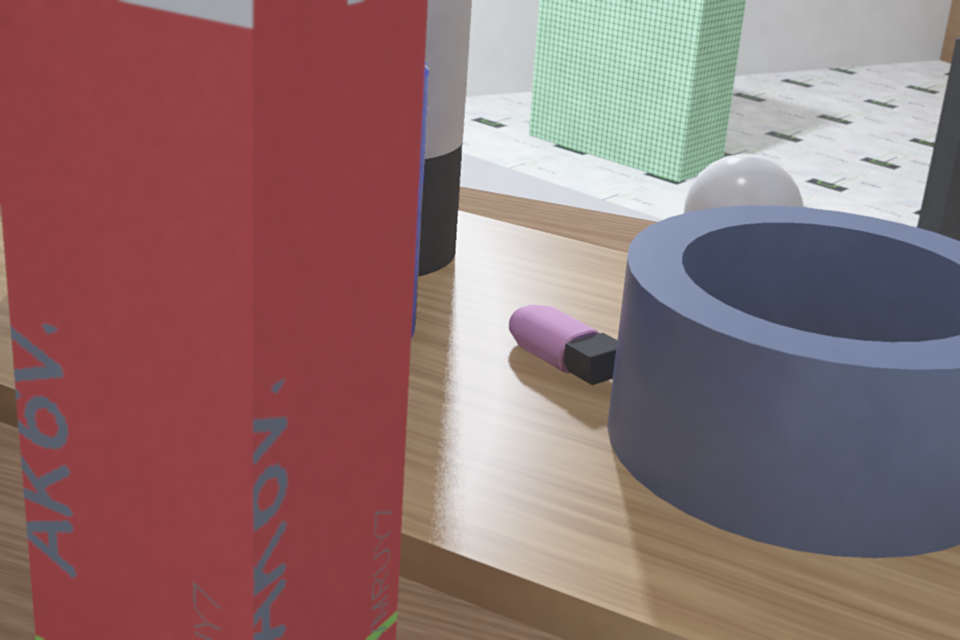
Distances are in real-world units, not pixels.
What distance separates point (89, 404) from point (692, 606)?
0.148m

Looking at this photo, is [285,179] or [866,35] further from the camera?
[866,35]

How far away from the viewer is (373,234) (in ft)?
0.634

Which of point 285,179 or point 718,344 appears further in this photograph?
point 718,344

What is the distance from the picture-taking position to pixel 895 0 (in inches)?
161.03

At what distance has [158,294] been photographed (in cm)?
18.0

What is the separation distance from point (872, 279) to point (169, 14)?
0.258m

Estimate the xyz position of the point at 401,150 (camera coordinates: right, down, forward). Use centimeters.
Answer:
(-1.1, -2.4, 19.4)

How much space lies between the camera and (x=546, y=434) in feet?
1.170

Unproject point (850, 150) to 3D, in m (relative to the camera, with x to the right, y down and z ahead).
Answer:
(0.888, -0.406, 3.300)

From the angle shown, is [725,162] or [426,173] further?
[725,162]

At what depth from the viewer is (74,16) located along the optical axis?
0.562 feet

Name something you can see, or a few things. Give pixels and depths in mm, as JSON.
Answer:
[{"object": "plug", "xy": [564, 342], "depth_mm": 384}]

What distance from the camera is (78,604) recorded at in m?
0.211

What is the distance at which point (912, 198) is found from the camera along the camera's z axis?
9.821 ft

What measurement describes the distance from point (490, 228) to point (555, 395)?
0.422ft

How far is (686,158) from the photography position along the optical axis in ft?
9.752

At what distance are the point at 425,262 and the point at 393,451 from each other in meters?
0.235
